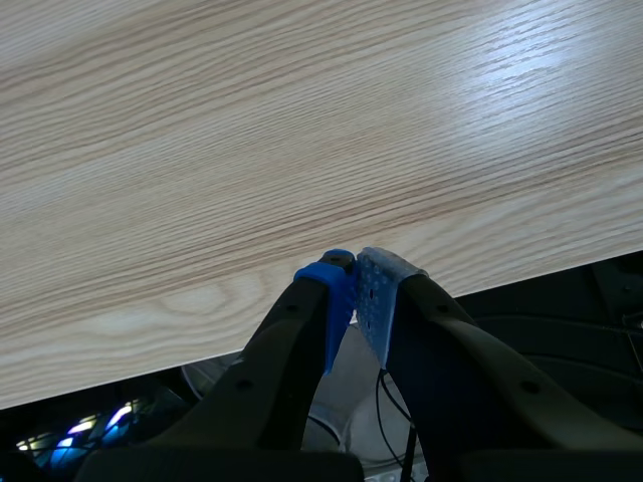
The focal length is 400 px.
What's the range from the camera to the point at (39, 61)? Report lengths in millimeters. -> 232
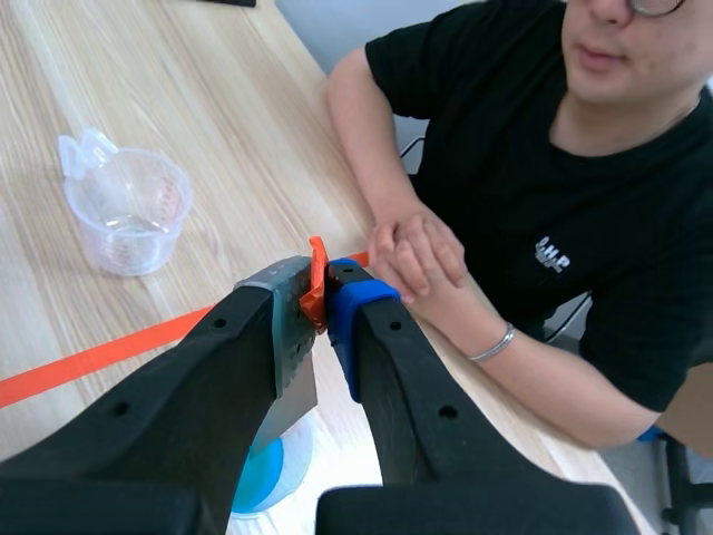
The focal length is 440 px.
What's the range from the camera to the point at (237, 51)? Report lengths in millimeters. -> 644
